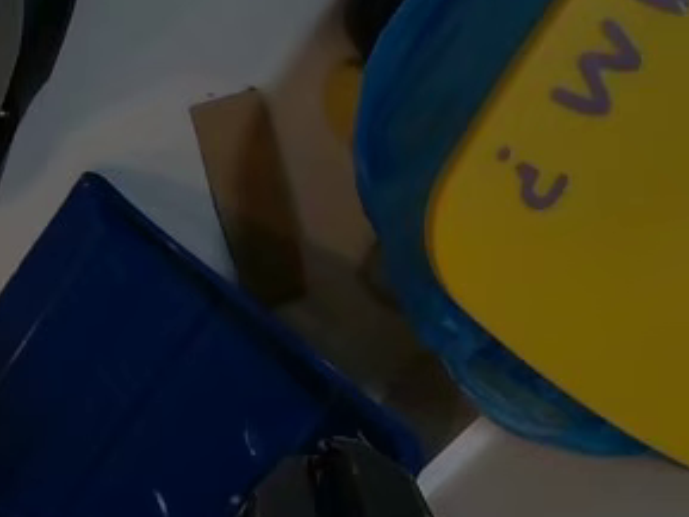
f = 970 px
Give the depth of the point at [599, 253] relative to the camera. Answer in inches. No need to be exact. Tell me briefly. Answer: The point at [599, 253] appears at a camera distance of 16 in.
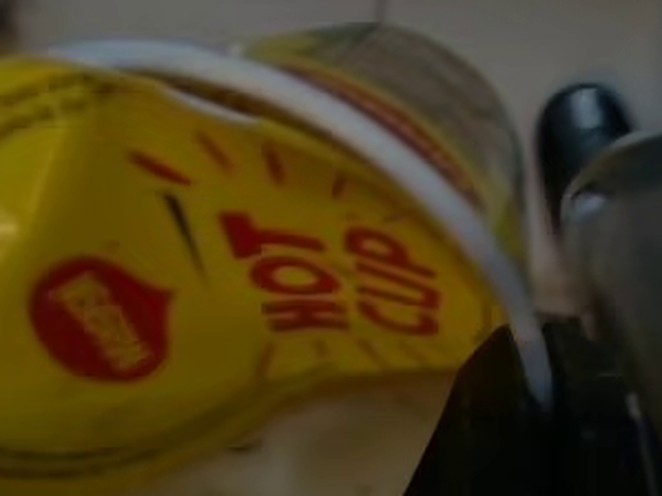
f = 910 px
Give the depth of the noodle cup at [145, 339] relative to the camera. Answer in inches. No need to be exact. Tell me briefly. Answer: The noodle cup at [145, 339] appears at a camera distance of 5 in.
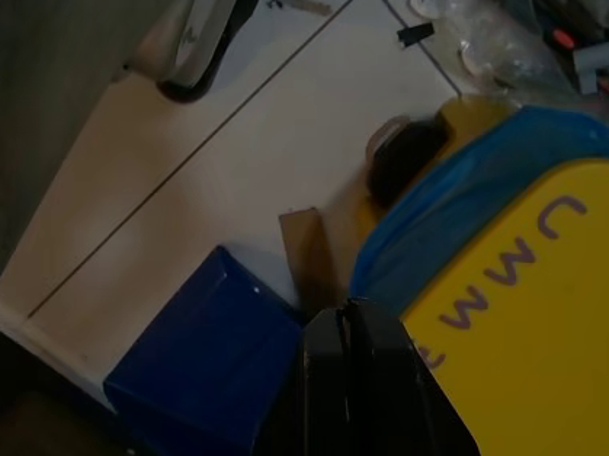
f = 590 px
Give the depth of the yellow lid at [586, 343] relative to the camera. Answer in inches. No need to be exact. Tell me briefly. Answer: The yellow lid at [586, 343] appears at a camera distance of 17 in.
